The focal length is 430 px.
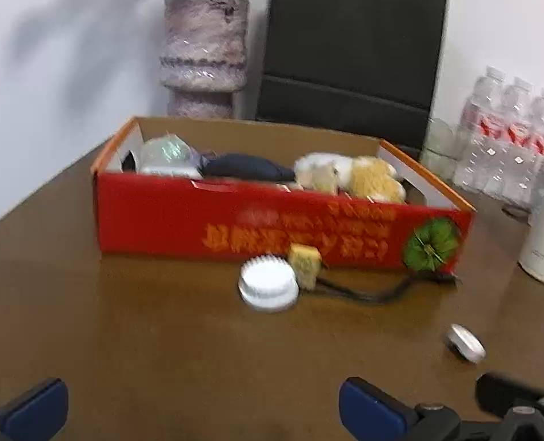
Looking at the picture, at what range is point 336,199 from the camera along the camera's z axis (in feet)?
1.07

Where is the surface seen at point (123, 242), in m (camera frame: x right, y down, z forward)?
(-0.115, 0.016, 0.318)

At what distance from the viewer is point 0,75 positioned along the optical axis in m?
0.67

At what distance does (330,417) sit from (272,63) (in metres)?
0.49

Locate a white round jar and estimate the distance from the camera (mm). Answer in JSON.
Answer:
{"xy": [267, 284], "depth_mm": 291}

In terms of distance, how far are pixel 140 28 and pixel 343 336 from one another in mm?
612

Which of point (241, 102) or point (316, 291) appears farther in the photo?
point (241, 102)

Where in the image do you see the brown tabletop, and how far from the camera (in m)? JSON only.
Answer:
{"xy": [109, 351], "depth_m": 0.229}

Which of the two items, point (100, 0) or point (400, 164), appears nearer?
point (400, 164)

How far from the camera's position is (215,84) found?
57.3 cm

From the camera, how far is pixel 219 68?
56.8 cm

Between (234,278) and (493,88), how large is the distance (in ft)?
1.94

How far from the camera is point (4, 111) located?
0.70 metres

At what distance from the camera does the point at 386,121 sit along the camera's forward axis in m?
0.59

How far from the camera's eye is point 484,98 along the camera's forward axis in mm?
652

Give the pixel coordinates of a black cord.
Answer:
(381, 298)

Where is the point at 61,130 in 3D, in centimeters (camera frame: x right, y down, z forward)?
(-38.6, -17.9, 72.3)

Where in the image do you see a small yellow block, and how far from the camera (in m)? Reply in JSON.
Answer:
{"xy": [304, 260], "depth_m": 0.312}

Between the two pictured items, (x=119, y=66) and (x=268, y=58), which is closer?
(x=268, y=58)

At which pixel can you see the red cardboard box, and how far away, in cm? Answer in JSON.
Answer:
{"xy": [280, 231], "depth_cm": 33.3}

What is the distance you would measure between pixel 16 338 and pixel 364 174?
1.223ft

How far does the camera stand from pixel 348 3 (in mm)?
544
